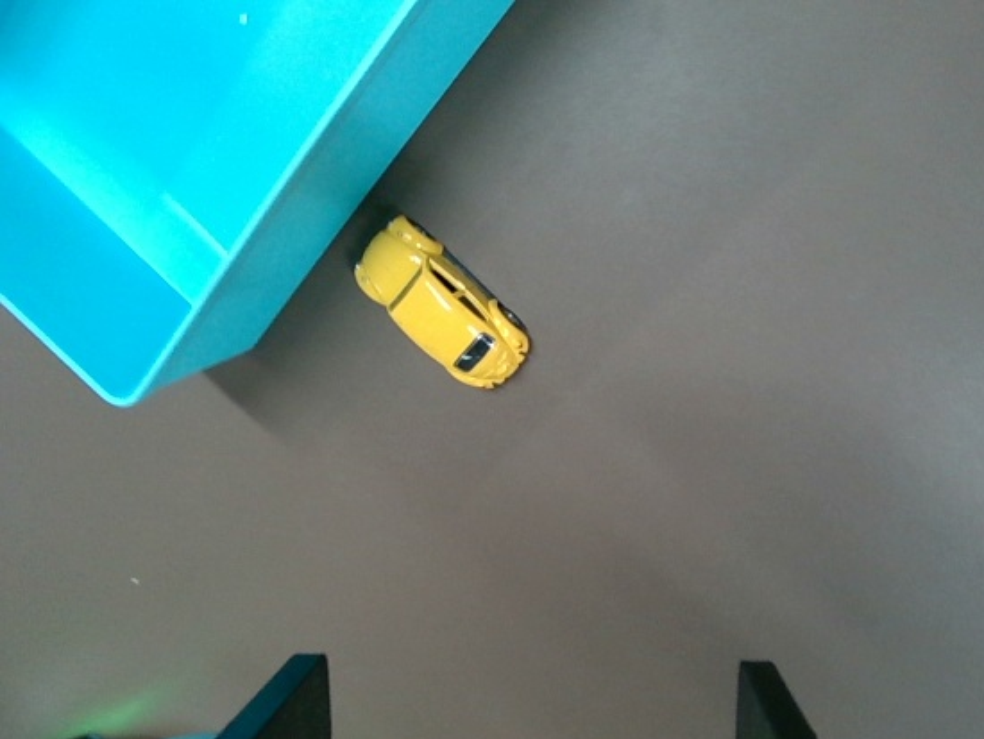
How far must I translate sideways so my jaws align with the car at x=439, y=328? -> left by 0.064 m
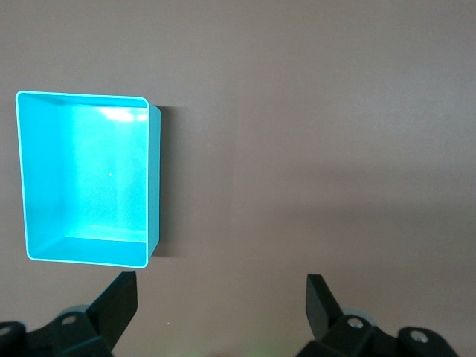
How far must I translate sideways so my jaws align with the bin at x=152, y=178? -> left by 0.165 m
